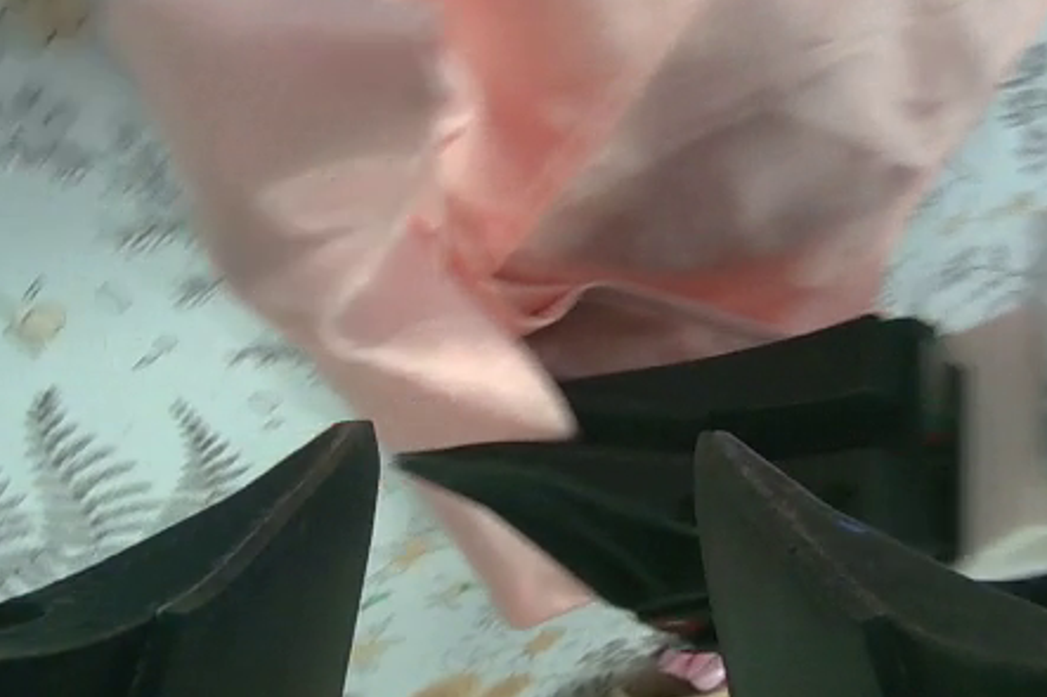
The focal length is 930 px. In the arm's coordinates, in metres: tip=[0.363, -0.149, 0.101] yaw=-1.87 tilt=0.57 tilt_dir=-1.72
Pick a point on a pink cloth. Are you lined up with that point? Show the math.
Pink cloth: pixel (575, 67)
Spot straight below the gripper: (402, 282)
Gap right in the image ≈ 0.059 m
Gap up in the image ≈ 0.013 m
Image right, in the arm's axes = (cos(yaw), sin(yaw)) = (cos(-1.87), sin(-1.87)) = (-0.295, -0.956)
Image up, in the arm's axes = (-sin(yaw), cos(yaw)) = (0.956, -0.295)
Move = gap right × image right + gap up × image up = 0.059 × (-0.295, -0.956) + 0.013 × (0.956, -0.295) = (-0.005, -0.060) m
Target = tip + move = (0.363, -0.149) + (-0.005, -0.060) = (0.358, -0.209) m
Length of the move = √((-0.005)² + (-0.060)²) = 0.060 m
Lined up (within 0.02 m)? 0.060 ≥ 0.02, so no
